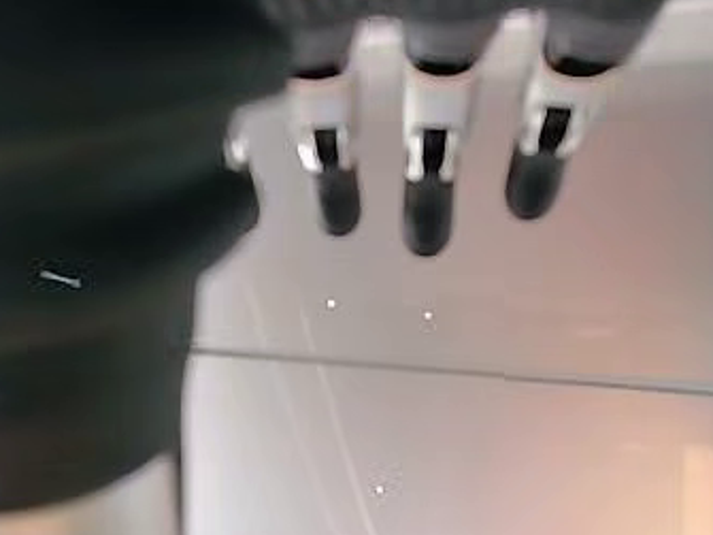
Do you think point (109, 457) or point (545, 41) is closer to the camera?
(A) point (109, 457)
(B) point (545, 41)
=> (A) point (109, 457)
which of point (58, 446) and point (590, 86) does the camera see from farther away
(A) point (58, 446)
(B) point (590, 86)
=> (B) point (590, 86)
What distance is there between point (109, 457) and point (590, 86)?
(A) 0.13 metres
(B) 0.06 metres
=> (A) 0.13 metres
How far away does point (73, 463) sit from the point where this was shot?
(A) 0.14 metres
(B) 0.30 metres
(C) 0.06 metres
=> (C) 0.06 metres
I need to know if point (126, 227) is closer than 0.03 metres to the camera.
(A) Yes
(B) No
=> (B) No
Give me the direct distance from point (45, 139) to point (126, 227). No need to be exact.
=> 0.01 metres
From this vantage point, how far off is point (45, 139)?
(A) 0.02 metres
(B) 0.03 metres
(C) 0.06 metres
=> (C) 0.06 metres
